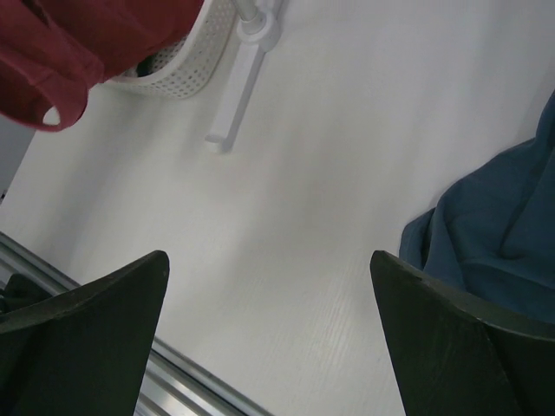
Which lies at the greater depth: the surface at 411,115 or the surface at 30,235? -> The surface at 30,235.
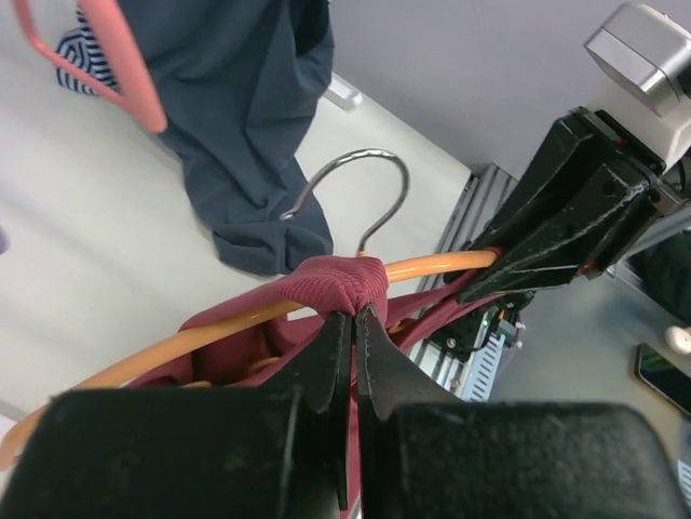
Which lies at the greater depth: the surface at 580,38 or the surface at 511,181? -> The surface at 511,181.
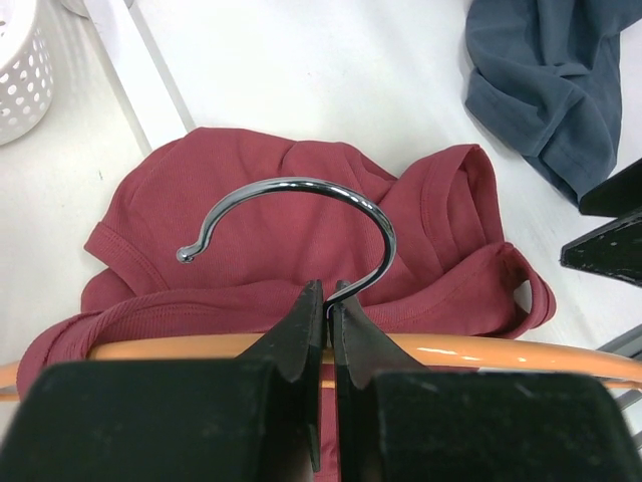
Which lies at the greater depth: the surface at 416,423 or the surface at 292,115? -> The surface at 292,115.
